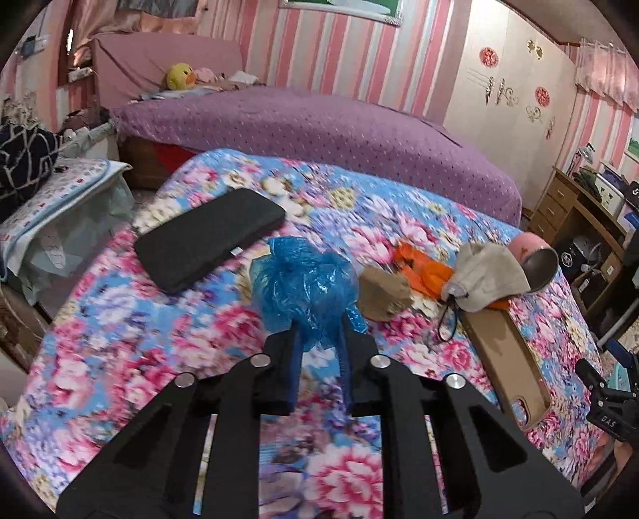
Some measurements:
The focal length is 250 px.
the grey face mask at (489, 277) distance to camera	19.9 cm.
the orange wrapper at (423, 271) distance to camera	24.3 cm.
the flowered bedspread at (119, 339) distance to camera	12.8 cm.
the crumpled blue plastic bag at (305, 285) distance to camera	11.6 cm.
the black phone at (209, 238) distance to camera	21.0 cm.
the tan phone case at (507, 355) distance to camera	17.6 cm.
